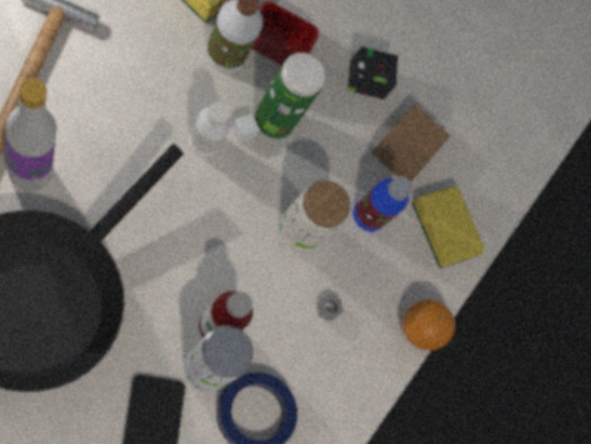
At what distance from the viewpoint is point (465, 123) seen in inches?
55.29

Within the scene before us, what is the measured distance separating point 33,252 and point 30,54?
28.6cm

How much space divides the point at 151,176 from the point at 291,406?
1.188ft

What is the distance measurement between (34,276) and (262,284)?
0.317m

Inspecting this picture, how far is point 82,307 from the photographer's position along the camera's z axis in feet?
3.622

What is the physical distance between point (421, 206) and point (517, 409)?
42.76 inches

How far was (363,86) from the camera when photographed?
52.69 inches

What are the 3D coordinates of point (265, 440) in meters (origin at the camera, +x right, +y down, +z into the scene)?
(-0.039, 0.290, 1.100)

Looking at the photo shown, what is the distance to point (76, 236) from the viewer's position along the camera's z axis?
1.108 meters

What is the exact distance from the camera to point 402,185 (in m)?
1.188

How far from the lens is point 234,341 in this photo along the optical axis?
103.1 centimetres

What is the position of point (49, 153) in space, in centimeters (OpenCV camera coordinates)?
(-30.9, -8.7, 105.5)

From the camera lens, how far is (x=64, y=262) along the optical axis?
3.665 feet

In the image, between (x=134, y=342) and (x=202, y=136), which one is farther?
(x=202, y=136)

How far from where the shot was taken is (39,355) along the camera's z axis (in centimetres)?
106.5

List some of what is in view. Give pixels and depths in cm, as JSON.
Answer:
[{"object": "box", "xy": [372, 73], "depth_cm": 132.1}, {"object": "hammer", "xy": [28, 68], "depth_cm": 117.3}, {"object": "bottle", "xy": [31, 138], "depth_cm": 100.4}]
